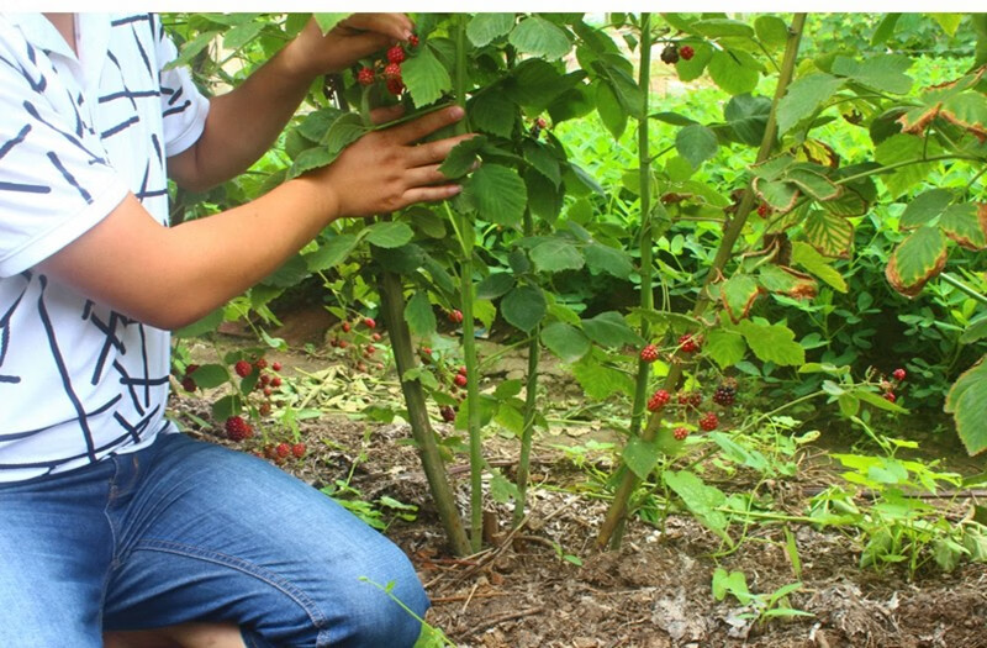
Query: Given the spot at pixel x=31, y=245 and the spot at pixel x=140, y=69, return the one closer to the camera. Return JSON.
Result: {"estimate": "spot at pixel x=31, y=245"}
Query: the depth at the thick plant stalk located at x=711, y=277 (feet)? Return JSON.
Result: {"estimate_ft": 6.8}
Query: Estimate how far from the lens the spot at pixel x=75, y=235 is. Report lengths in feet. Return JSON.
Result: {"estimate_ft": 5.9}
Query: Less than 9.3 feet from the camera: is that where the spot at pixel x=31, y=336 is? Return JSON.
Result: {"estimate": true}
